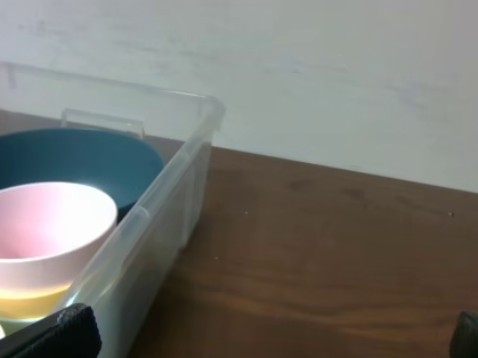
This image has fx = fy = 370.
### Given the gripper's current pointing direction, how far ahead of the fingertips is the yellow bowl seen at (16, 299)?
64 mm

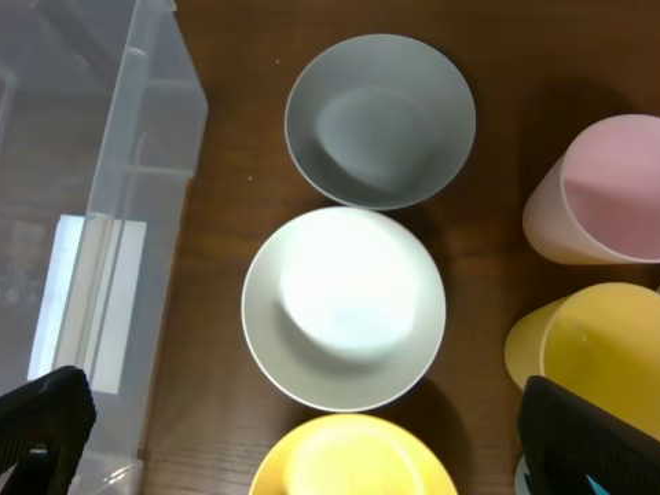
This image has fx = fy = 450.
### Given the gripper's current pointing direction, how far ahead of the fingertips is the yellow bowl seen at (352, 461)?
131 mm

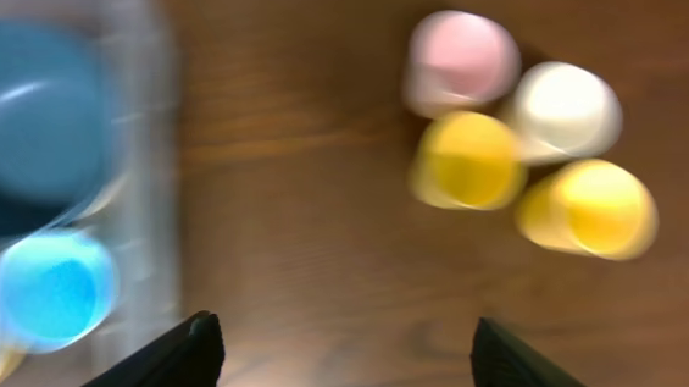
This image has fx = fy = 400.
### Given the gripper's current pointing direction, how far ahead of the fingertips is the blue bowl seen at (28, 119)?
273 mm

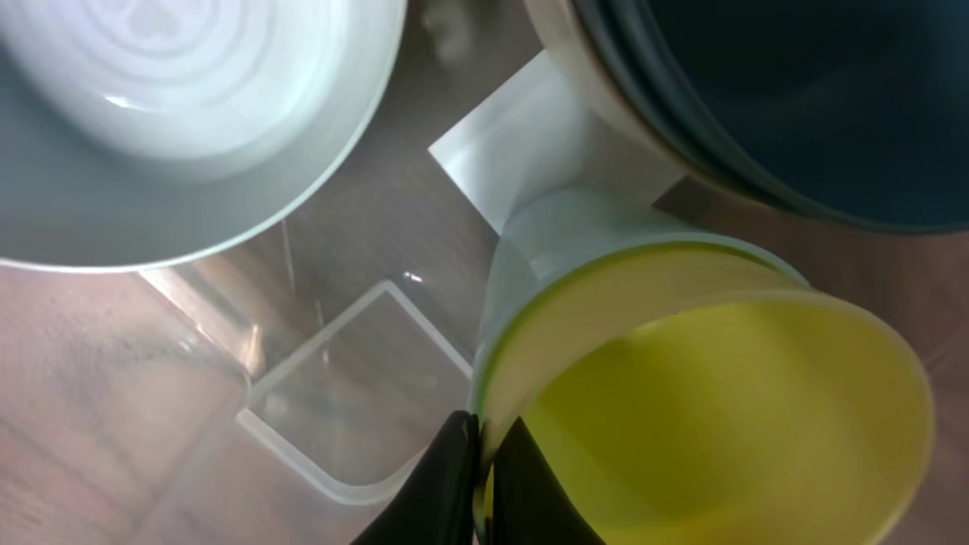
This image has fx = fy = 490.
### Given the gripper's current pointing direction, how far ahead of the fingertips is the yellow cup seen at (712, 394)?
42 mm

